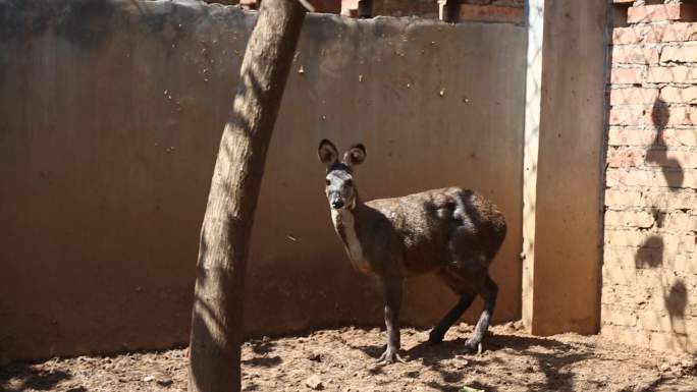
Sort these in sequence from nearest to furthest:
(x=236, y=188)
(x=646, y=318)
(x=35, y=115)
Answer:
1. (x=236, y=188)
2. (x=35, y=115)
3. (x=646, y=318)

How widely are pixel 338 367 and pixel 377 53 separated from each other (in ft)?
8.69

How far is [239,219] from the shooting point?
5059mm

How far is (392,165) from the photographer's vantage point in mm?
8625

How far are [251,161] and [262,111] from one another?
9.8 inches

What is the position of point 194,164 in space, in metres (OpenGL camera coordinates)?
(-1.16, 0.24, -7.80)

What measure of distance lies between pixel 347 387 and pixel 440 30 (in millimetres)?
3294

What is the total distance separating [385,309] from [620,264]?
2286 mm

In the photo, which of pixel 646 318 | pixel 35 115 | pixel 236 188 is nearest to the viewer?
pixel 236 188

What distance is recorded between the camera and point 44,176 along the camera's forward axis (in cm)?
727

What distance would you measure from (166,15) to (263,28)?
2.78 meters

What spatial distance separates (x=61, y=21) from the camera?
286 inches

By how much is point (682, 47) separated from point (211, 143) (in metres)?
3.80

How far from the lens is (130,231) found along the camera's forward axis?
7.61 meters

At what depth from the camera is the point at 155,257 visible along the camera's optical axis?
7.72 metres

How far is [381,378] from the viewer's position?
7.18 metres

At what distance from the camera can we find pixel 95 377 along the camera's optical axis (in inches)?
281

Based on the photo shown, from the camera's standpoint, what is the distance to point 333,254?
8461 millimetres

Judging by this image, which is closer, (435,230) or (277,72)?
(277,72)

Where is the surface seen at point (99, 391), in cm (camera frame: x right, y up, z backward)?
(-166, -130, -688)

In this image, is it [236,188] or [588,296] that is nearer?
[236,188]

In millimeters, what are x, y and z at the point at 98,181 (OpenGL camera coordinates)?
(-1802, 103, -7457)

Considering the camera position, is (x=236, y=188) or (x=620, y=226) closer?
(x=236, y=188)
